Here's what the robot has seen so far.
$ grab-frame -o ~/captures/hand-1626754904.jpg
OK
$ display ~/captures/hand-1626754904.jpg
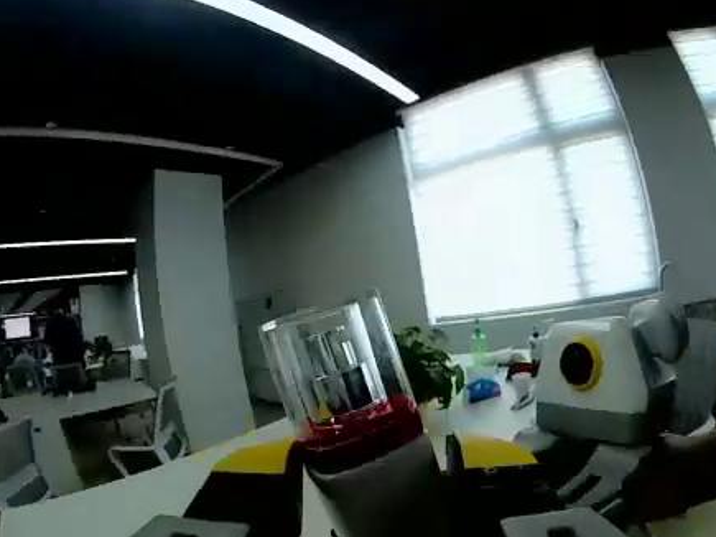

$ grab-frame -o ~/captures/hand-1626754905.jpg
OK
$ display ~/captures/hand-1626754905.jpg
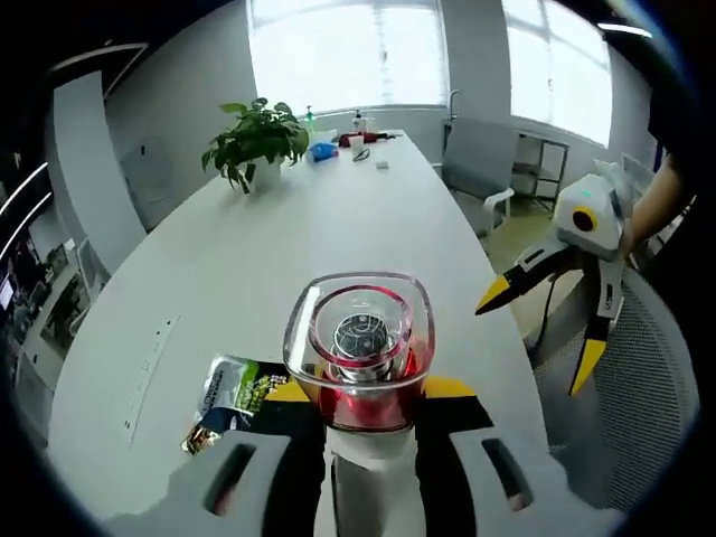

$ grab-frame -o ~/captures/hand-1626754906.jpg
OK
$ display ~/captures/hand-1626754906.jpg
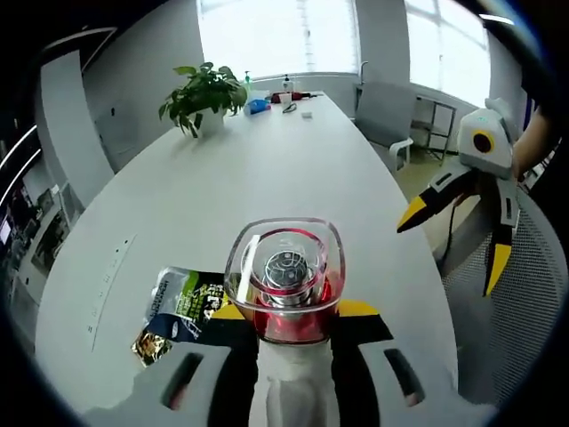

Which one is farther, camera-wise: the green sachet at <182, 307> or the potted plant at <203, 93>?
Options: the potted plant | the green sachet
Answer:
the potted plant
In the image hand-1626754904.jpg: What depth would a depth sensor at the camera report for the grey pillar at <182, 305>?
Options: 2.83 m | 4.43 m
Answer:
2.83 m
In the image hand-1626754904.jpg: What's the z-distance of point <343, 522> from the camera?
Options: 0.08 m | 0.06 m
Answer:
0.08 m
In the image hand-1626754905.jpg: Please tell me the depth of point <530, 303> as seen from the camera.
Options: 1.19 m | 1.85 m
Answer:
1.19 m
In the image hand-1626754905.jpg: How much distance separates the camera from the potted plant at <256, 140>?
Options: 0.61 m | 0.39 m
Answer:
0.61 m
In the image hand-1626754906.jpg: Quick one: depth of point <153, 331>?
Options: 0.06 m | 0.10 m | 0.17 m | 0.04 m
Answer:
0.17 m
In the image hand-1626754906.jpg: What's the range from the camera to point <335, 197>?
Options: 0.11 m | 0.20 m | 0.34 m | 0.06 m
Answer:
0.34 m
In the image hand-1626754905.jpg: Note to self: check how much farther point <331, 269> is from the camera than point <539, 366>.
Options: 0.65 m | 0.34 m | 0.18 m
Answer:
0.18 m
